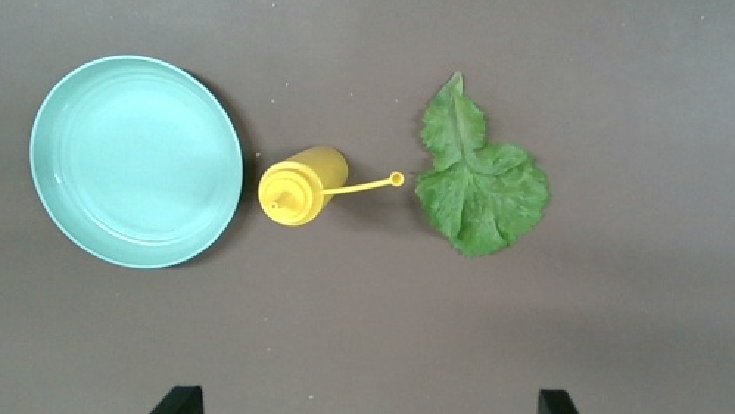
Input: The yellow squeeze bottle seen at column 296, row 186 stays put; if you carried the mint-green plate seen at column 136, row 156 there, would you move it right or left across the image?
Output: Right
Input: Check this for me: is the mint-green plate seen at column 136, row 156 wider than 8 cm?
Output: Yes
